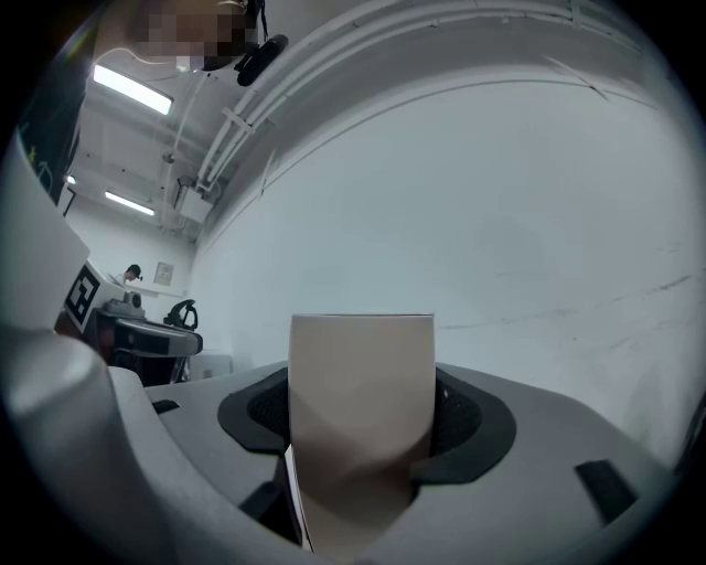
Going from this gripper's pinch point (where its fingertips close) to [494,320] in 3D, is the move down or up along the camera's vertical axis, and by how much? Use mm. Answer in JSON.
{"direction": "down", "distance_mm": 33}

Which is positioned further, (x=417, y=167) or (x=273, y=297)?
(x=273, y=297)

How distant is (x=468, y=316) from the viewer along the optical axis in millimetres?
328

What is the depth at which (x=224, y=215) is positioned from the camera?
80.46 inches

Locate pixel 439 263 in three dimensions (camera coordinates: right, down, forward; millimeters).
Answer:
(208, -44, 387)

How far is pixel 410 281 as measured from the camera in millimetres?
417

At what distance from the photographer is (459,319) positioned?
33.6 centimetres

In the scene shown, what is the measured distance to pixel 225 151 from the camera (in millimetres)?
1240

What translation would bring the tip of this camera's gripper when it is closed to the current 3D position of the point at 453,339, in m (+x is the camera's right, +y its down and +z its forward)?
(0.228, 0.079, 0.226)

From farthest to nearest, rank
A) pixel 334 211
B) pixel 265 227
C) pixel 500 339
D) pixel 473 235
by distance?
pixel 265 227
pixel 334 211
pixel 473 235
pixel 500 339

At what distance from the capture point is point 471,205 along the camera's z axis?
36.5cm

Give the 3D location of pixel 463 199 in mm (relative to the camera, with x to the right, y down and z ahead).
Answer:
(293, -222, 379)

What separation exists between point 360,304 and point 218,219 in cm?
315.5

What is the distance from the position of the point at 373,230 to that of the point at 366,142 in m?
0.49

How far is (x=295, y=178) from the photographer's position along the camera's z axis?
0.92m

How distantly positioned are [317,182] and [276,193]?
0.45m

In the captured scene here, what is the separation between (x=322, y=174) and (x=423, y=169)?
20.36 inches

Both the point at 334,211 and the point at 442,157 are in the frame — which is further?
the point at 334,211

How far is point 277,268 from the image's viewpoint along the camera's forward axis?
781mm

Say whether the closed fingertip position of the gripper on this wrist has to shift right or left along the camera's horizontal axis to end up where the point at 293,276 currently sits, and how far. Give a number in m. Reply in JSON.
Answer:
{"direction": "left", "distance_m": 0.259}

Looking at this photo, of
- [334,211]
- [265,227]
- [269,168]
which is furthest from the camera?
[269,168]

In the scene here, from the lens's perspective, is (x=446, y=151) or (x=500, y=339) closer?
(x=500, y=339)

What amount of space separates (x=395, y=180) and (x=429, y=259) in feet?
1.03

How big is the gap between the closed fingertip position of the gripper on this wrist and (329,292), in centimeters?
45.8

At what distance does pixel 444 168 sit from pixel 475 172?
9.9 cm

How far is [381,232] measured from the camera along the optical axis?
0.50 metres

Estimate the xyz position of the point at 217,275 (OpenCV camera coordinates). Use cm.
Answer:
(-145.3, -5.8, 146.2)
